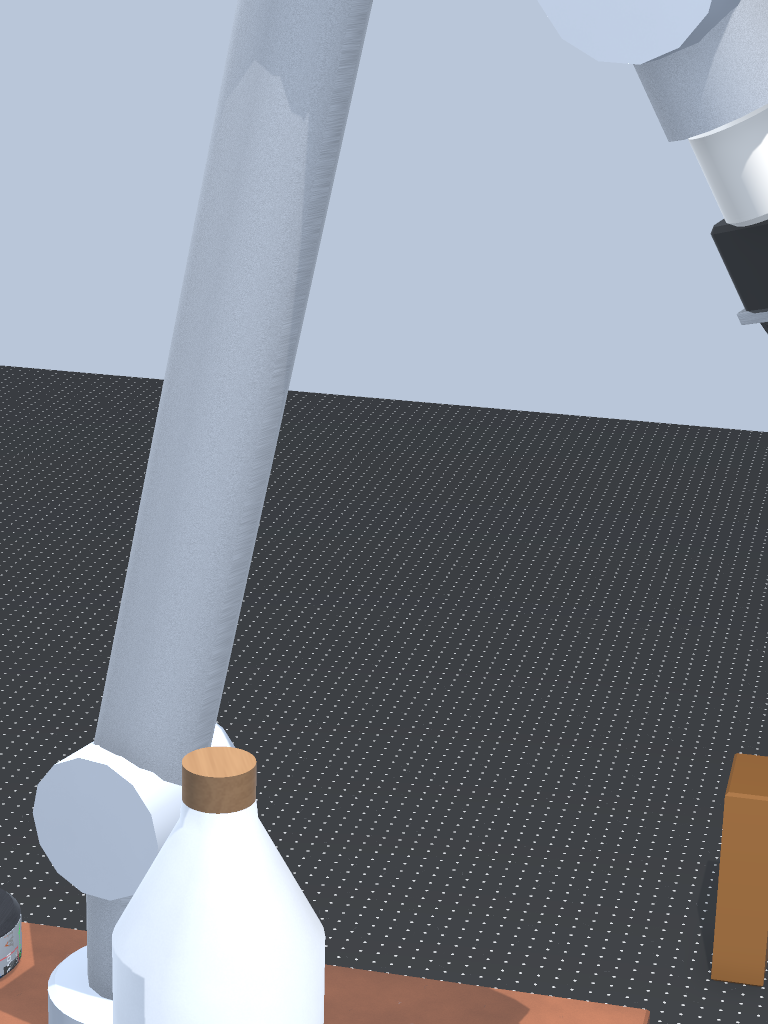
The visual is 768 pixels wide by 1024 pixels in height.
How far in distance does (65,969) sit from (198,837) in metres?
0.428

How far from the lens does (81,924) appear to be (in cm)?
320.1

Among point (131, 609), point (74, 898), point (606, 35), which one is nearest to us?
point (606, 35)

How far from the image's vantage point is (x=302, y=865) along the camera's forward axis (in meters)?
3.383

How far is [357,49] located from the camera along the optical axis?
1.107 meters

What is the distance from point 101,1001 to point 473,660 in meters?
2.867

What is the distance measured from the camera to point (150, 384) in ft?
19.174

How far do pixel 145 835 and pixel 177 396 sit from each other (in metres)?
0.240

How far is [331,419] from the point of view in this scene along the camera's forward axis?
5585 millimetres

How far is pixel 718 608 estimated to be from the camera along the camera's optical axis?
14.529 feet

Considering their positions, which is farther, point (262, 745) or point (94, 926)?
point (262, 745)

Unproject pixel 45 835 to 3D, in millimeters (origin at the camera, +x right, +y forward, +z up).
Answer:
(-184, 1274, -176)

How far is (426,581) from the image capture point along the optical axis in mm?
4531

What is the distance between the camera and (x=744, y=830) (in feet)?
9.901

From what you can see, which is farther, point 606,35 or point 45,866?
point 45,866

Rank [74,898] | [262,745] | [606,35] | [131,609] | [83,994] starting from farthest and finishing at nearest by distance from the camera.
[262,745] > [74,898] > [83,994] > [131,609] > [606,35]

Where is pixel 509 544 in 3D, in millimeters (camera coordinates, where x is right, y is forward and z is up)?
(254, 4751, -66)

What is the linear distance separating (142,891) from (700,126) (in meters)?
0.387

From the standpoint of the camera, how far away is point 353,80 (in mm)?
1119

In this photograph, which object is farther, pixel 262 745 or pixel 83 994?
pixel 262 745

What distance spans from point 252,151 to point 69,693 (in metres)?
2.931

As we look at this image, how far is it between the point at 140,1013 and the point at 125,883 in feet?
1.031

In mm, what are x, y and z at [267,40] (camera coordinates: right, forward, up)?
(-54, 1090, 219)
